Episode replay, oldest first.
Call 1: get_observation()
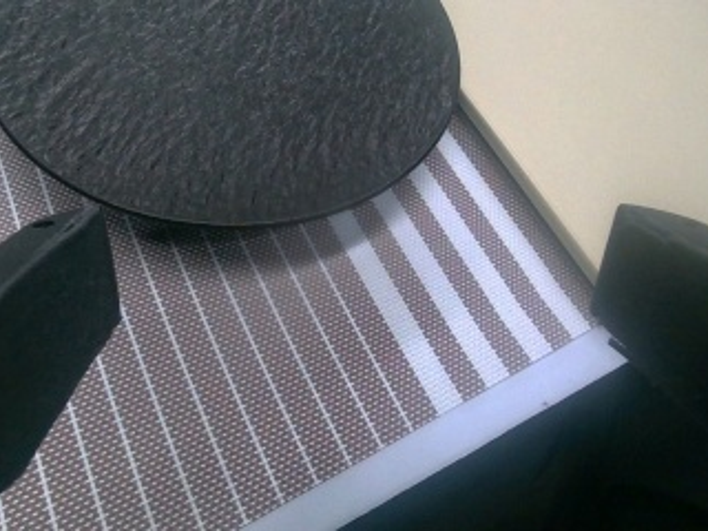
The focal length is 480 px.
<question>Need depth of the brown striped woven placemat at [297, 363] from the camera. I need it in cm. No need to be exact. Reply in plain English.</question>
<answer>The camera sees the brown striped woven placemat at [297, 363] at a depth of 17 cm.</answer>
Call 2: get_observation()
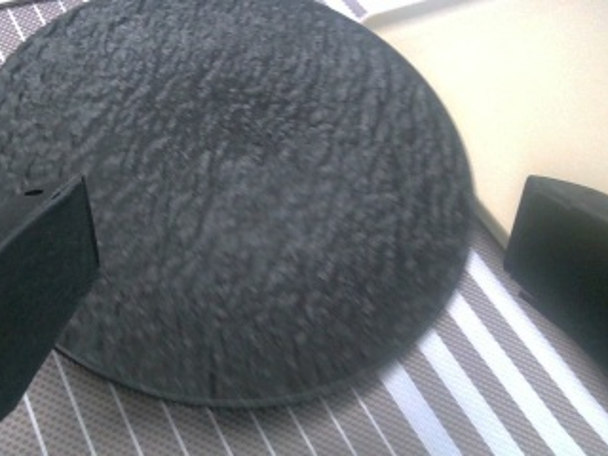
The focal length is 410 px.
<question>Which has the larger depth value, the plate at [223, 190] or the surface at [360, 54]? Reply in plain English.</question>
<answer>Depth comparison of the plate at [223, 190] and the surface at [360, 54]: the farther is the surface at [360, 54].</answer>
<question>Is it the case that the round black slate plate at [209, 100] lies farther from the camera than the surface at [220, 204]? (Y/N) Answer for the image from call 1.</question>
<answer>Y</answer>
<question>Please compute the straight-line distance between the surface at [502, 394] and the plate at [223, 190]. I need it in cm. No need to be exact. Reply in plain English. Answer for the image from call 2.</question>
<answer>The actual distance between the surface at [502, 394] and the plate at [223, 190] is close to 14 cm.</answer>
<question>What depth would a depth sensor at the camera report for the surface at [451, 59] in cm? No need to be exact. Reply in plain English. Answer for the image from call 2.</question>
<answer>The surface at [451, 59] sits 26 cm from the camera.</answer>
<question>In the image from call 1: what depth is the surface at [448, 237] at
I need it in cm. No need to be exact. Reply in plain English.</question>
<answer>The depth of the surface at [448, 237] is 21 cm.</answer>
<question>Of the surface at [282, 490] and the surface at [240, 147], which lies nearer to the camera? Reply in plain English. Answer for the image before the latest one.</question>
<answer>Measured from the camera, the closer of the surface at [282, 490] and the surface at [240, 147] is the surface at [282, 490].</answer>
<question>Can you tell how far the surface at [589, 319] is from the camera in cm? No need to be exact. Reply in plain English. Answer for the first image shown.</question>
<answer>The estimated depth of the surface at [589, 319] from the camera is 21 cm.</answer>
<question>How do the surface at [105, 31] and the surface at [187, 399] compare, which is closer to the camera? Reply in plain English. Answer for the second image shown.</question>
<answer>Between the surface at [187, 399] and the surface at [105, 31], the nearer to the camera turns out to be the surface at [187, 399].</answer>
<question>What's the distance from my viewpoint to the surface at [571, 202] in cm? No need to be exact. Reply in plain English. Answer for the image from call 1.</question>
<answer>The surface at [571, 202] appears at a camera distance of 22 cm.</answer>
